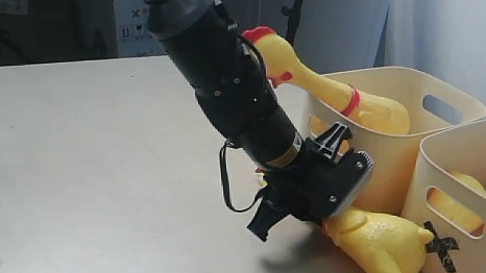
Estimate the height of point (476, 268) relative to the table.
Around 0.059m
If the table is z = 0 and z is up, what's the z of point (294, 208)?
Around 0.076m
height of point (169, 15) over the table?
Around 0.274m
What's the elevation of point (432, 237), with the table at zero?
Around 0.064m
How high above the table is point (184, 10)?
Around 0.279m
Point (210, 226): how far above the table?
Around 0.000m
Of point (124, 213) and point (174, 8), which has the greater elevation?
Point (174, 8)
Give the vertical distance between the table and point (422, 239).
Around 0.065m
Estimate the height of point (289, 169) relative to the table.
Around 0.129m
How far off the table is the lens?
Around 0.399m
